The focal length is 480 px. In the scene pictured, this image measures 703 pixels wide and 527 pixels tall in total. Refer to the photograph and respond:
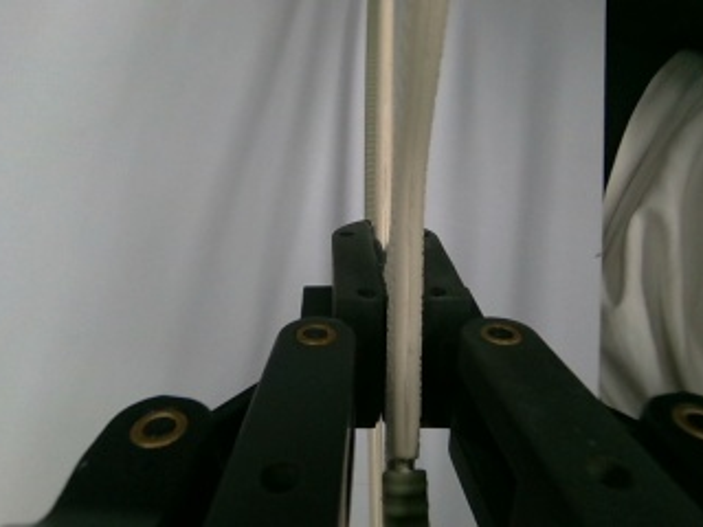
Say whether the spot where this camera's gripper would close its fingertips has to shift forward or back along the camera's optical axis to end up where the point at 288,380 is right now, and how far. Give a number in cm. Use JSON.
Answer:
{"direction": "back", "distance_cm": 4.4}

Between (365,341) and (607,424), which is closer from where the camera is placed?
(607,424)

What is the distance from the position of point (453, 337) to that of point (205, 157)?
5.81 inches

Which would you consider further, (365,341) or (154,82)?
(154,82)

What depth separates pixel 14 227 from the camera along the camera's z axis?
18.2 cm

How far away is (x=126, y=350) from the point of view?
0.557 feet

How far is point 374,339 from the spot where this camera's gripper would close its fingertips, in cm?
2.8

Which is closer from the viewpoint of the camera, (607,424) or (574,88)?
(607,424)

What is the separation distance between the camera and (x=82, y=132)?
196 mm

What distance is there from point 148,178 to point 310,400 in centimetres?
15.8

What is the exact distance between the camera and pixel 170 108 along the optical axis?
202 mm

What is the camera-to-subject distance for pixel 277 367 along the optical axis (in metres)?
0.070

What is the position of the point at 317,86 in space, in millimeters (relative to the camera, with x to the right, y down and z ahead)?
(-15, -78, 210)

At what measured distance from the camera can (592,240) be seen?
193mm

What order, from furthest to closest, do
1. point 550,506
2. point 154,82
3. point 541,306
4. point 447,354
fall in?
point 154,82 > point 541,306 > point 447,354 > point 550,506

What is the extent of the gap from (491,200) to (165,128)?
13.9 centimetres

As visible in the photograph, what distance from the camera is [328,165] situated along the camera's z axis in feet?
0.647

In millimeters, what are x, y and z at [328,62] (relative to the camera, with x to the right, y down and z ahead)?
(-10, -90, 214)

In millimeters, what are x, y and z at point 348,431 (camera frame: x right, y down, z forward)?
(0, 21, 60)

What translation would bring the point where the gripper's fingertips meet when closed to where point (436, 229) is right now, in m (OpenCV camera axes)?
(0.024, -0.016, 0.079)

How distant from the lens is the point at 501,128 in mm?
208

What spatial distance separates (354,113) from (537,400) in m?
0.168

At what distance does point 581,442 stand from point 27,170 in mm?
214

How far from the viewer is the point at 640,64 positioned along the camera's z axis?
0.298 m

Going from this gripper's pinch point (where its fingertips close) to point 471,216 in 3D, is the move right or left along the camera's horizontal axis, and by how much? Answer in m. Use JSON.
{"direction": "right", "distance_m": 0.039}

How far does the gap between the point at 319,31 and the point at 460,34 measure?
0.216 feet

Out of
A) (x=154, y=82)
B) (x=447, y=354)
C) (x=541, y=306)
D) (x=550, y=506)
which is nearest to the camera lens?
(x=550, y=506)
